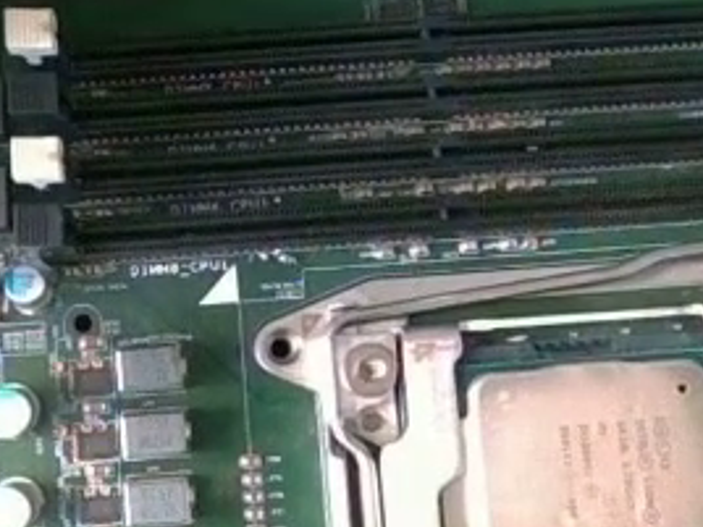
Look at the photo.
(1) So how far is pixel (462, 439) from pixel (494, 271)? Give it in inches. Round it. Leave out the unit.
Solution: 1
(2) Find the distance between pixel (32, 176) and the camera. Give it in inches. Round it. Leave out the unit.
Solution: 6
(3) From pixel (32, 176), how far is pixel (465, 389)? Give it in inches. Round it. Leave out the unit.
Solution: 3
